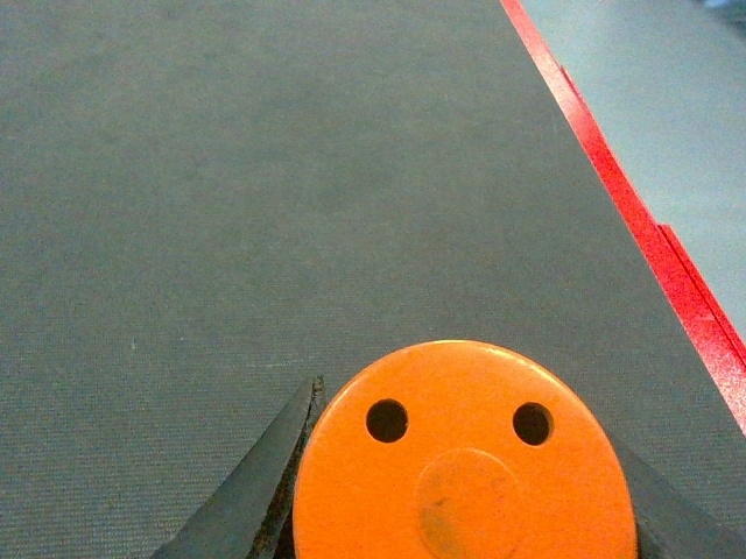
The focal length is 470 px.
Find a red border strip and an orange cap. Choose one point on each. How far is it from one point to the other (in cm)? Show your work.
Red border strip: at (708, 326), depth: about 31.3 cm
Orange cap: at (455, 451), depth: about 6.5 cm
Difference in the image plane: about 21.1 cm
Depth difference = 31.3 - 6.5 = 24.8 cm
Total distance = sqrt(difference in the image plane^2 + depth difference^2) = sqrt(21.1^2 + 24.8^2) = 32.6 cm
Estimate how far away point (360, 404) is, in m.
0.068
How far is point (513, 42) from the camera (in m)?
0.591
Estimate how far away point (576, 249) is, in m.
0.353
